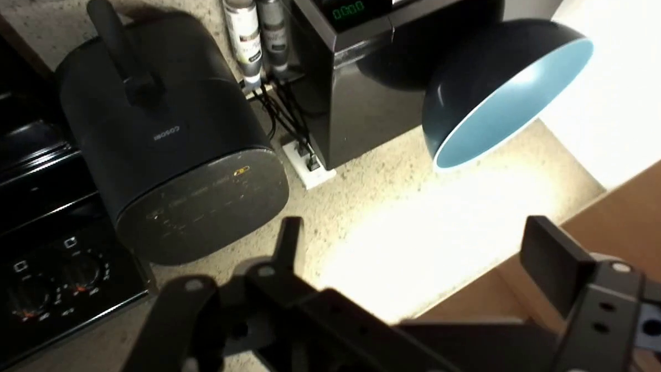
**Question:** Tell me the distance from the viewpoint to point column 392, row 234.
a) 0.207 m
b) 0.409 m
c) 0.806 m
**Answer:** c

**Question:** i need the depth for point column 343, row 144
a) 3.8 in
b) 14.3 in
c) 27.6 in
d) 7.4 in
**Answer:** c

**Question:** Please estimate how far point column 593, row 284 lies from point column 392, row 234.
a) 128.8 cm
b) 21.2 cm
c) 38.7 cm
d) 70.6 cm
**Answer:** d

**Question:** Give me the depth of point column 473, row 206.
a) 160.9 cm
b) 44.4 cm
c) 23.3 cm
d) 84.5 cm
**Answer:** d

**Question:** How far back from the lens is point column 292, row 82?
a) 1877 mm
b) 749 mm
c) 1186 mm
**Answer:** b

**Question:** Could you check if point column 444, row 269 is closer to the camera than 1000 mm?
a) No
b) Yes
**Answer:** b

